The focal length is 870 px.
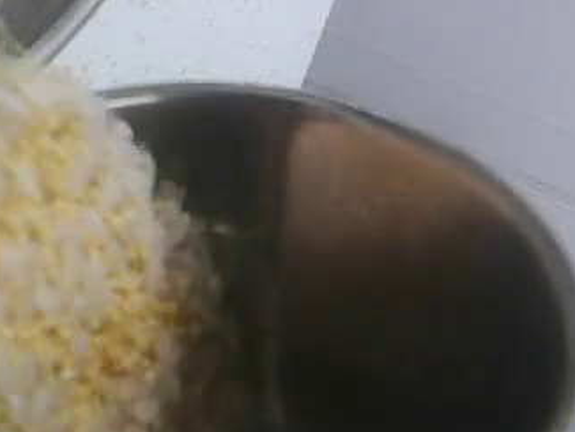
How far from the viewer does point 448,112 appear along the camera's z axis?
0.93 m

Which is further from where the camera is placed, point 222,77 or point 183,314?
point 222,77

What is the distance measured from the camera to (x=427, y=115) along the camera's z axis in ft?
3.07

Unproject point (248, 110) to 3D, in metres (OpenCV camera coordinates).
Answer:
(-0.005, -0.014, 0.115)

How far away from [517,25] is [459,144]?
134 millimetres

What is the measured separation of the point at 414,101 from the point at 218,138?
2.762 feet

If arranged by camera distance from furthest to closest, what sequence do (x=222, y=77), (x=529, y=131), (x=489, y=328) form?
(x=529, y=131) > (x=222, y=77) > (x=489, y=328)

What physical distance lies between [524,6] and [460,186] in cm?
82.4

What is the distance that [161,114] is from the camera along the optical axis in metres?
0.11

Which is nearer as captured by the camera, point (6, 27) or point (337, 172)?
point (337, 172)

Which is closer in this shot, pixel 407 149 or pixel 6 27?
pixel 407 149

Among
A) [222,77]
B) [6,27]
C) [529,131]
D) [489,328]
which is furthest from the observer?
[529,131]

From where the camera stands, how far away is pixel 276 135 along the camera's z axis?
11.6cm

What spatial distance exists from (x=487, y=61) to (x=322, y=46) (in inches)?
7.10

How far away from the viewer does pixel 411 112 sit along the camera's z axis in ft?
3.09

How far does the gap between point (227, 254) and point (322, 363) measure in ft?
0.07

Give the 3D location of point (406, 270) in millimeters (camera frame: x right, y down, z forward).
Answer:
(15, 7, 116)

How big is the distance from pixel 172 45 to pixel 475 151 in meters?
0.64

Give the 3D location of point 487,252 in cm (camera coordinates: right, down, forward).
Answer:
(2.3, 0.4, 10.5)

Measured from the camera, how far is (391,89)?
94.7cm

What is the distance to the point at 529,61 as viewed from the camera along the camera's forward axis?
883mm

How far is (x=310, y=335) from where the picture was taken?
0.420 feet

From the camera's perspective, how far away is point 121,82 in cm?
30.5
